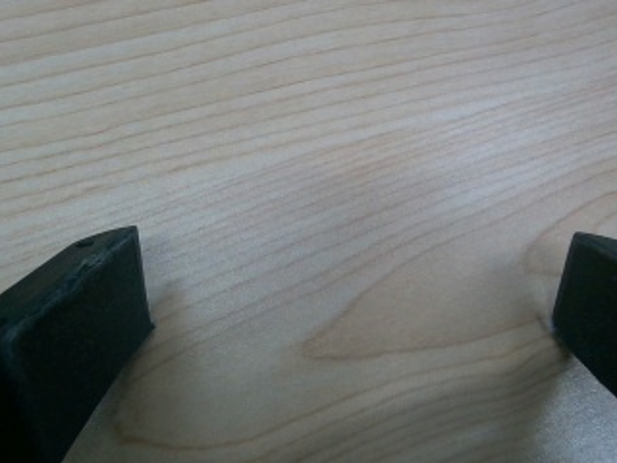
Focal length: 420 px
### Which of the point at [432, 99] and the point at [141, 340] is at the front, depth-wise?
the point at [141, 340]

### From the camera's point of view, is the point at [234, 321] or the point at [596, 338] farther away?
the point at [234, 321]

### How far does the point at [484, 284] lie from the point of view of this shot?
about 4.0 in

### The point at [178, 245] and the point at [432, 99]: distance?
about 3.3 in

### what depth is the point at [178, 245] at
about 4.1 in

